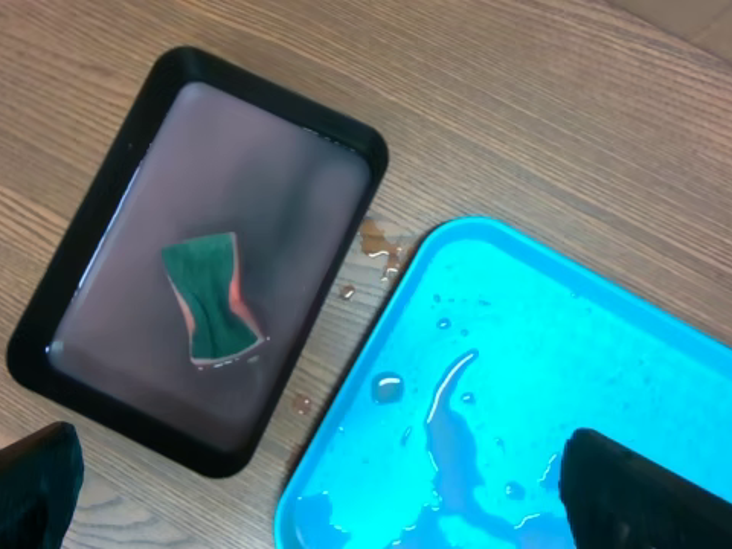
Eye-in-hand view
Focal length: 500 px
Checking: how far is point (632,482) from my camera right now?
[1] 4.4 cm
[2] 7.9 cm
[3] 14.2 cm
[2]
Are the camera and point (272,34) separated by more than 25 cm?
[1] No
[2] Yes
[2]
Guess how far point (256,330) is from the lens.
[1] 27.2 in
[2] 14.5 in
[2]
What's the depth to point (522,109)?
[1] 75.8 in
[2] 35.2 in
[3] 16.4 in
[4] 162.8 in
[3]
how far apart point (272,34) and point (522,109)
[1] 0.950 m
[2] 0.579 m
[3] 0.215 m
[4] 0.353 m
[3]
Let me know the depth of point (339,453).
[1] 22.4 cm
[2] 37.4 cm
[2]
